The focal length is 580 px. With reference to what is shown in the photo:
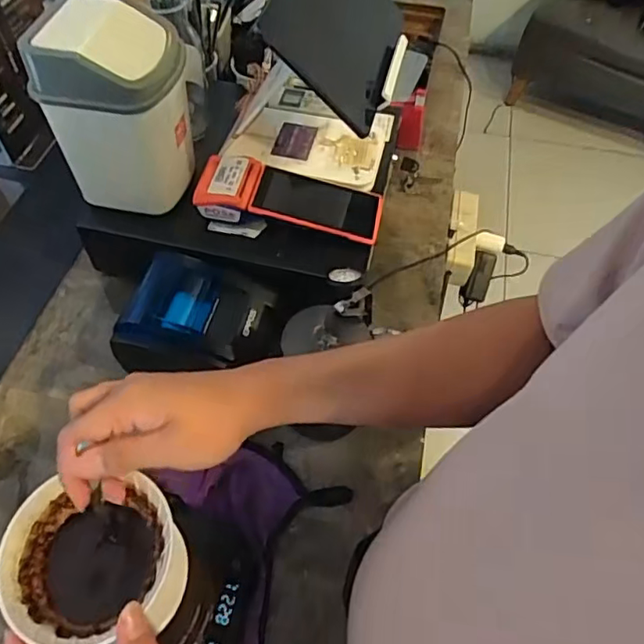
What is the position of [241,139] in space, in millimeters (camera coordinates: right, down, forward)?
(-103, -234, 709)

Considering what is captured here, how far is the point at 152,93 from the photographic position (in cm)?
55.1

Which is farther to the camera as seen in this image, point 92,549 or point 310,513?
point 310,513

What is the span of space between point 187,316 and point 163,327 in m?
0.059

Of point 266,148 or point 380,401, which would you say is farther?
point 266,148

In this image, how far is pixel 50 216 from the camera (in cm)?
74.7

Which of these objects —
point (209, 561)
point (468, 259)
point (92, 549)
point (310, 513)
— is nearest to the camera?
point (92, 549)

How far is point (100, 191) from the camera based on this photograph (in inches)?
26.00

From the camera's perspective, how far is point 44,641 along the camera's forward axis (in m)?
0.365

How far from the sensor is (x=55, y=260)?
76.1 centimetres

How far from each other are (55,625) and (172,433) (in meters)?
0.144

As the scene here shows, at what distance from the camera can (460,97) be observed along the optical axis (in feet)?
3.238

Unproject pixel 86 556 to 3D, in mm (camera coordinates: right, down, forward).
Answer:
(-165, 161, 410)

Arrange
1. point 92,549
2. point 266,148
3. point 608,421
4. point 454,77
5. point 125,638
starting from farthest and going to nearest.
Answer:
point 454,77 > point 266,148 > point 92,549 > point 125,638 > point 608,421

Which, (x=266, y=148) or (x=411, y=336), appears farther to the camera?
(x=266, y=148)

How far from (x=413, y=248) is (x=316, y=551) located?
0.410 meters

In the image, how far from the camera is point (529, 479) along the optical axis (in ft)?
0.916

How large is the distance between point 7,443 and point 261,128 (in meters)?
0.492

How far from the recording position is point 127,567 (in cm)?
40.8

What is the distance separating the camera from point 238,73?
0.832m

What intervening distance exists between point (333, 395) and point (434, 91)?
0.750 meters

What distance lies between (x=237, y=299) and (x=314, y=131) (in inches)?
10.37

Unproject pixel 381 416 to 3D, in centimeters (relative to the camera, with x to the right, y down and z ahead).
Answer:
(4.4, 7.0, 45.1)
